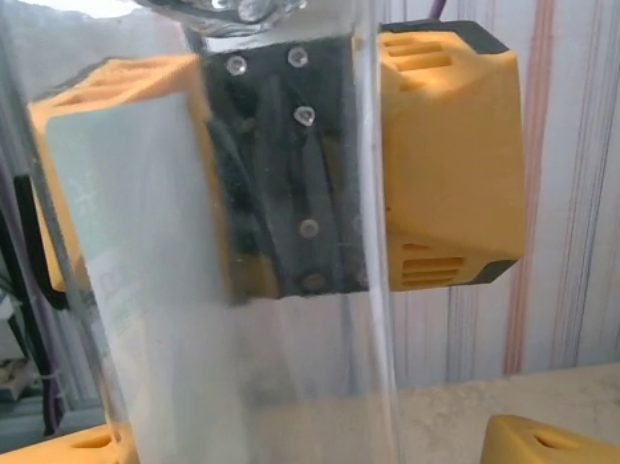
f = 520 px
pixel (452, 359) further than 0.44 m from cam Yes.
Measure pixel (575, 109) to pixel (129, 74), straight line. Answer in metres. 0.818 m.
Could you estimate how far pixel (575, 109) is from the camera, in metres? 0.756 m.
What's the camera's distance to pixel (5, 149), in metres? 0.711 m.
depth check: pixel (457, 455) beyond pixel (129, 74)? Yes.
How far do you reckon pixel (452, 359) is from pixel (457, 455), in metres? 0.226 m.
